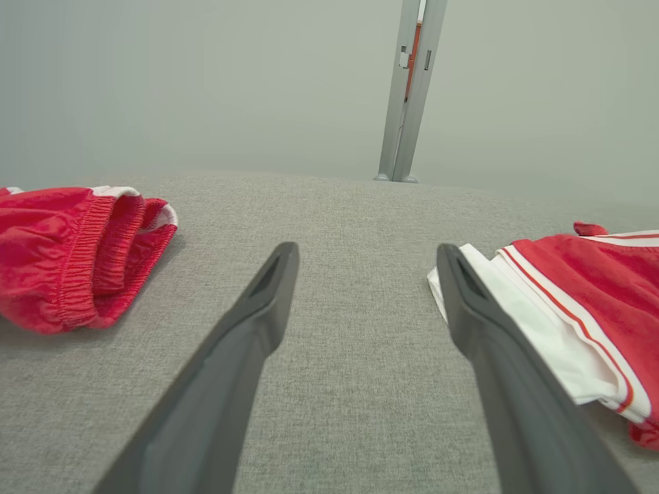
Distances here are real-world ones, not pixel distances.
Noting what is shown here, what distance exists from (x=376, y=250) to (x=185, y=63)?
1.806 ft

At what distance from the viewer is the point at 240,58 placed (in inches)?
23.66

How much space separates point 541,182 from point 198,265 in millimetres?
799

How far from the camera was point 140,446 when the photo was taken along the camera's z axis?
56 mm

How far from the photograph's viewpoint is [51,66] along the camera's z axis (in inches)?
23.63

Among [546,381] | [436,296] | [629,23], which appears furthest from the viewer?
[629,23]

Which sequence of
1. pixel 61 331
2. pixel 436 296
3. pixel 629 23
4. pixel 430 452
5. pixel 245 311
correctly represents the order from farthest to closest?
pixel 629 23 → pixel 436 296 → pixel 61 331 → pixel 430 452 → pixel 245 311

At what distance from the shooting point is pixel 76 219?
216 millimetres

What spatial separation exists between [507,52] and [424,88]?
0.168 metres

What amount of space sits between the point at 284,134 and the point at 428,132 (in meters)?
0.299

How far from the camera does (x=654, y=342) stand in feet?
0.574

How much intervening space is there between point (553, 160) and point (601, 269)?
0.628 metres

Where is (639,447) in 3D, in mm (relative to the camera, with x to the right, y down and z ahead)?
(168, 110, 164)

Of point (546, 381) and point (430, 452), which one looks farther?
point (430, 452)

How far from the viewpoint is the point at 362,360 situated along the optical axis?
201 millimetres

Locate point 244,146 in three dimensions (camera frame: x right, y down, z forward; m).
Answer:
(-0.172, -0.207, 0.695)

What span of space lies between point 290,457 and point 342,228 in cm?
19.3

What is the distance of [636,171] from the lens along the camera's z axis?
2.426 feet

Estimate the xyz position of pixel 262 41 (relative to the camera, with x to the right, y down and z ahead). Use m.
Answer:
(-0.118, -0.364, 0.586)

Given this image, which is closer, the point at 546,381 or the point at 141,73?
the point at 546,381

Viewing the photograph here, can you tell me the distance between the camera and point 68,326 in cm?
19.7

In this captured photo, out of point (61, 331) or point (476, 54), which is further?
point (476, 54)

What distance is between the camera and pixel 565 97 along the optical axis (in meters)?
0.639
